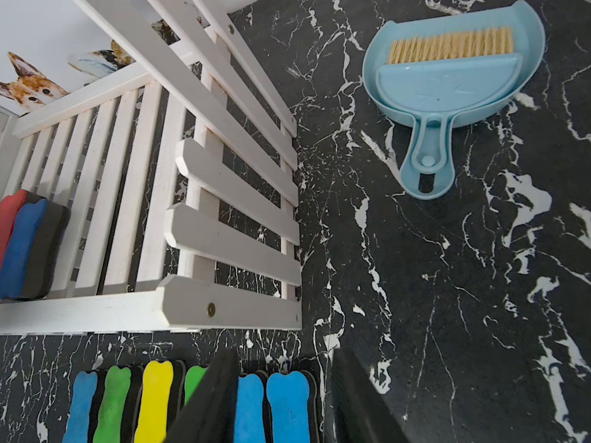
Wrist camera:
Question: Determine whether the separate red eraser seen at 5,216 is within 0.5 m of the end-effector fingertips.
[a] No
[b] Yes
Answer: [b] Yes

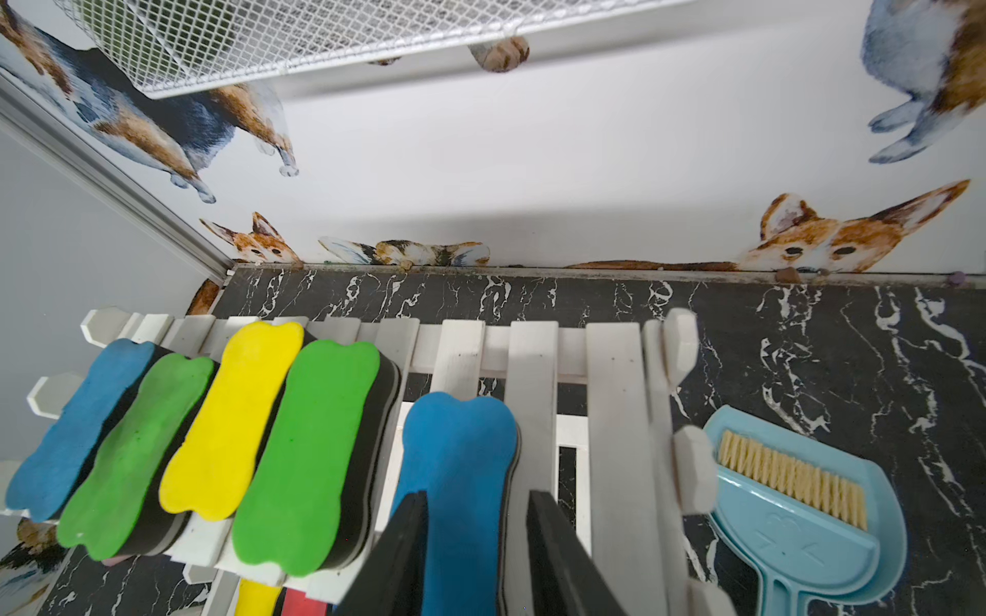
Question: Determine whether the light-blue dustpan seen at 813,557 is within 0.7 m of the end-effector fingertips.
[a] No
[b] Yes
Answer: [b] Yes

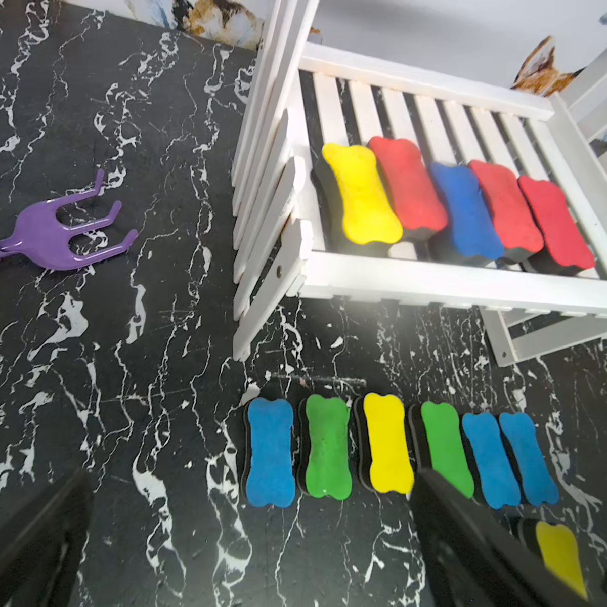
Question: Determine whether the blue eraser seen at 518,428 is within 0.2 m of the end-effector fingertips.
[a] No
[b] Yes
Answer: [a] No

